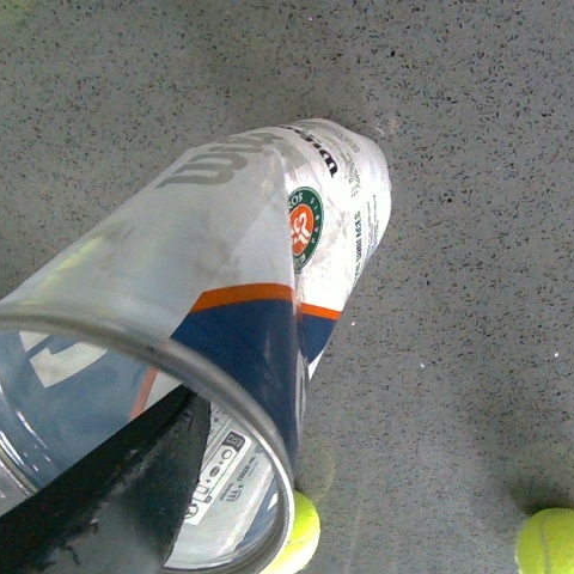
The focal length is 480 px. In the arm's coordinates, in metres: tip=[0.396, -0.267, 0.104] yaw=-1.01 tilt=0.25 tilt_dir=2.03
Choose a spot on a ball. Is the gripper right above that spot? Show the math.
Ball: pixel (560, 541)
Going straight down, the gripper lands at: (458, 177)
Offset right in the picture ≈ 0.104 m
Offset up in the picture ≈ -0.242 m
Picture right, in the arm's axes = (cos(yaw), sin(yaw)) = (cos(-1.01), sin(-1.01)) = (0.532, -0.847)
Picture up, in the arm's axes = (-sin(yaw), cos(yaw)) = (0.847, 0.532)
Move = offset right × picture right + offset up × picture up = 0.104 × (0.532, -0.847) + (-0.242) × (0.847, 0.532) = (-0.150, -0.217) m
Goal = tip + move = (0.396, -0.267) + (-0.150, -0.217) = (0.246, -0.484) m
Length of the move = √((-0.150)² + (-0.217)²) = 0.264 m
Lined up (within 0.02 m)? 0.264 ≥ 0.02, so no
